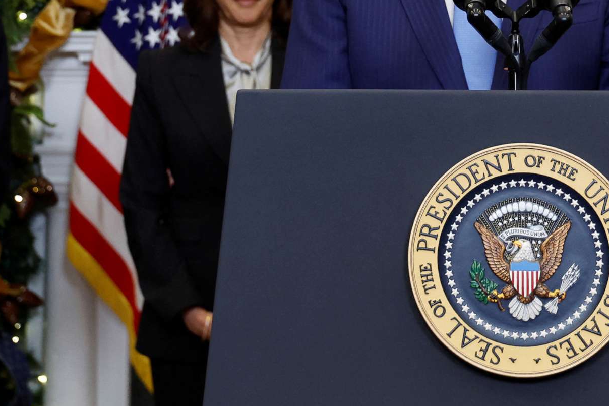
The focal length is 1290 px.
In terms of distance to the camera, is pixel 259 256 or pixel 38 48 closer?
pixel 259 256

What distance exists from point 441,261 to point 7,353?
10.0 feet

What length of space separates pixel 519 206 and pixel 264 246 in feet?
0.84

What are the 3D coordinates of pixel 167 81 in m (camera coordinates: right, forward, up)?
(-0.35, 3.26, 0.31)

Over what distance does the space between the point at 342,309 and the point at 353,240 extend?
0.07m

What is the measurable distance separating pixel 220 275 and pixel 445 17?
0.57 metres

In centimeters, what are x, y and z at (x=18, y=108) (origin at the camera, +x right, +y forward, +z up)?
(-90, 410, 30)

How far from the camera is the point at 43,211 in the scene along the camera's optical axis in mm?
4265

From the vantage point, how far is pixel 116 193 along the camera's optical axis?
4.14 meters

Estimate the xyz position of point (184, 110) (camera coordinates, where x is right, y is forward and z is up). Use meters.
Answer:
(-0.30, 3.22, 0.23)

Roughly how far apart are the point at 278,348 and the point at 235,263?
3.8 inches

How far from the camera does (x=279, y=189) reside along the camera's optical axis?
131 cm

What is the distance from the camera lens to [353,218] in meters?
1.29

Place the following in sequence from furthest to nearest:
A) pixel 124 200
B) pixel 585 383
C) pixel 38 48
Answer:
pixel 38 48, pixel 124 200, pixel 585 383

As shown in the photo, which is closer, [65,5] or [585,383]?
[585,383]

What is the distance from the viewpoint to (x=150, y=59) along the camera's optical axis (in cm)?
332

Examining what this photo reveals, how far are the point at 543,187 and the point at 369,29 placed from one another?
50 cm

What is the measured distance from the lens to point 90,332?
4.40 meters

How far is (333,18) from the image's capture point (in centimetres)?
173

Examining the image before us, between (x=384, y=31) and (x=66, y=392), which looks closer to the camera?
(x=384, y=31)

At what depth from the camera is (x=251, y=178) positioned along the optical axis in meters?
1.31

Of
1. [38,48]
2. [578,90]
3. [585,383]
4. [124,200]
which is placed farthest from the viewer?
[38,48]

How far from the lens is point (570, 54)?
1696 mm
